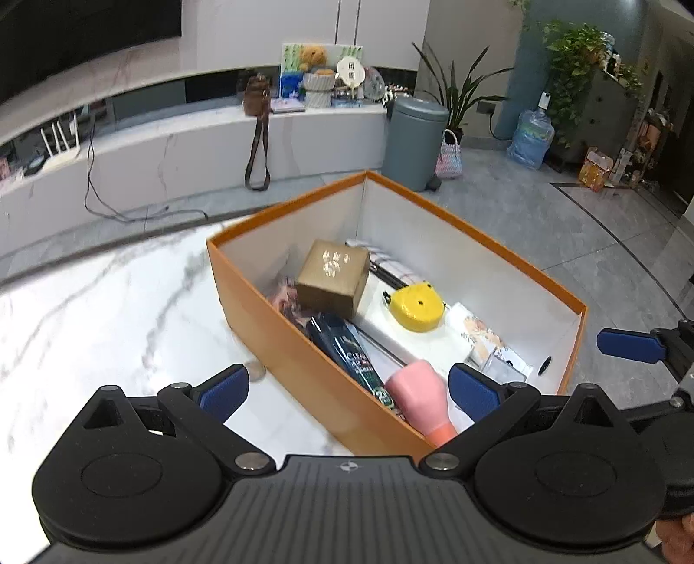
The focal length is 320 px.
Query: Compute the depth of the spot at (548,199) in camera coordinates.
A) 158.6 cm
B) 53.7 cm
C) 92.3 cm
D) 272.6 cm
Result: A
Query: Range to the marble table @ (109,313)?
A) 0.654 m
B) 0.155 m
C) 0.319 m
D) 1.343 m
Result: C
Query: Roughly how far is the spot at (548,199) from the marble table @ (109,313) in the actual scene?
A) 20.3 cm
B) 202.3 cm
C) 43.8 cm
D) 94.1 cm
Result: B
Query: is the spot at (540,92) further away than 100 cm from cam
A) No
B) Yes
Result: B
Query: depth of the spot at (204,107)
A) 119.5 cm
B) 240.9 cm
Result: A
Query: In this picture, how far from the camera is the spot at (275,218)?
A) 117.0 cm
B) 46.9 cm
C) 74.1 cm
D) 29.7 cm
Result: D
